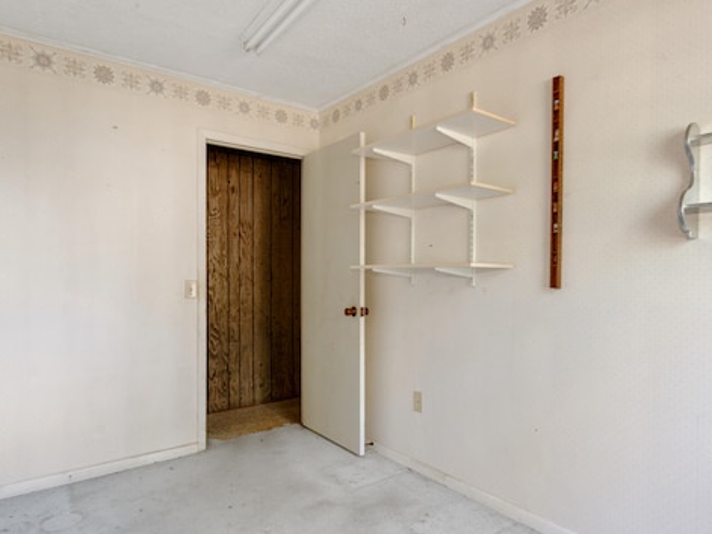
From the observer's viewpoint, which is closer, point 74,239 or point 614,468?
point 614,468

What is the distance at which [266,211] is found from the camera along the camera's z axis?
4.34 meters

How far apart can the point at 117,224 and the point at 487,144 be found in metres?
2.15

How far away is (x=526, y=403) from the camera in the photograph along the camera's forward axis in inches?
82.3

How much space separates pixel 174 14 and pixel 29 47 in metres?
0.90

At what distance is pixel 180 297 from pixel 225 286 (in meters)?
1.10

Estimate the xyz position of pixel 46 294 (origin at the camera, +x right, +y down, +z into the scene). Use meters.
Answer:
(-1.67, 0.15, 2.65)

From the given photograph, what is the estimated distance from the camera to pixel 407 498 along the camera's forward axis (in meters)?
2.38

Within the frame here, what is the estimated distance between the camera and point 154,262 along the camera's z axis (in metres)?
2.97

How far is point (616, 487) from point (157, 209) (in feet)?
9.29

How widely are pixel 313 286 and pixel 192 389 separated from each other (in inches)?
41.8

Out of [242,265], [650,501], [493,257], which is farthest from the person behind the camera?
[242,265]

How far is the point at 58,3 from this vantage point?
2306 mm

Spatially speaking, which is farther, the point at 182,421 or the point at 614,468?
the point at 182,421

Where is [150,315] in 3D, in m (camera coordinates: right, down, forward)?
(-1.26, 0.30, 2.96)

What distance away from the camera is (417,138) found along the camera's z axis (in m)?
2.46

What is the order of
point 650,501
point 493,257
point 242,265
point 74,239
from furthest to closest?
point 242,265 → point 74,239 → point 493,257 → point 650,501

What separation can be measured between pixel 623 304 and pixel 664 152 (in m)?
0.58

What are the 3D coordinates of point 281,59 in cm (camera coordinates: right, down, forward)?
(-42, -118, 278)

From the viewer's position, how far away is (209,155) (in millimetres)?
4029

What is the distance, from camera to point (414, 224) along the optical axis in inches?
108

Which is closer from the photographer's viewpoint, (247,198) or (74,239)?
(74,239)

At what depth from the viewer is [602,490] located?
5.90ft
